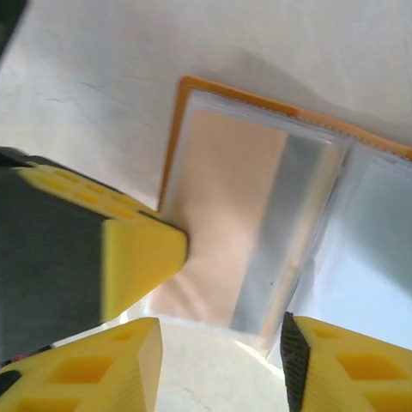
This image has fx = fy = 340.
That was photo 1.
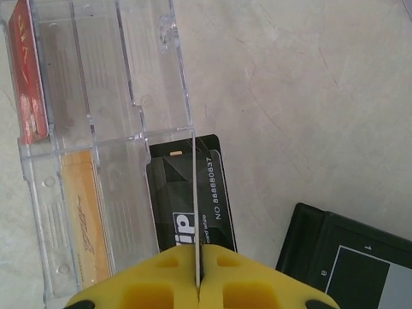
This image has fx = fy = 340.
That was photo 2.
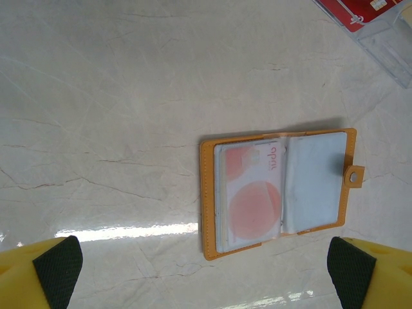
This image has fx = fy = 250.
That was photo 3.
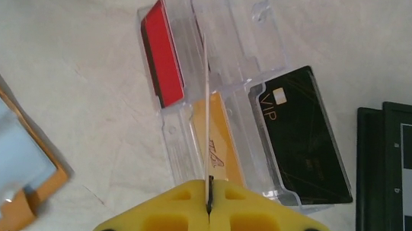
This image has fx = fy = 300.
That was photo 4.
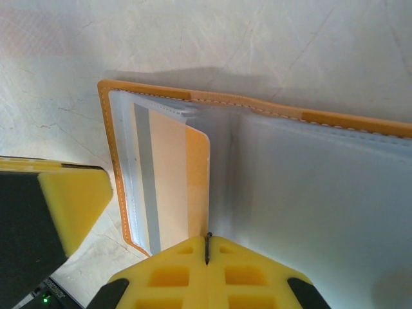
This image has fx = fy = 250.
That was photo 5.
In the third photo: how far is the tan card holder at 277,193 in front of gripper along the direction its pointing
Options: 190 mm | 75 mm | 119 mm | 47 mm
119 mm
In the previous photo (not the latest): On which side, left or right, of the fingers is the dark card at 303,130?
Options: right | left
right
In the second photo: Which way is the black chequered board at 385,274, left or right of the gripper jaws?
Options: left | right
right
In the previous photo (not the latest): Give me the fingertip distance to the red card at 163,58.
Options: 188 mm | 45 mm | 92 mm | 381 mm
188 mm
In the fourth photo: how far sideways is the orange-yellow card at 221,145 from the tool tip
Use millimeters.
12 mm to the right
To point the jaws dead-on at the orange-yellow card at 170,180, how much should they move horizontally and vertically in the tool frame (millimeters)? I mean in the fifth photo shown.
15 mm to the left; 17 mm up
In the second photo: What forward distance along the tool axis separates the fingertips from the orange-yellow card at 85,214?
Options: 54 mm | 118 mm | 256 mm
118 mm
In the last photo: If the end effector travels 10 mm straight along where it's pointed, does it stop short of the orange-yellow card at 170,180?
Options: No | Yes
Yes
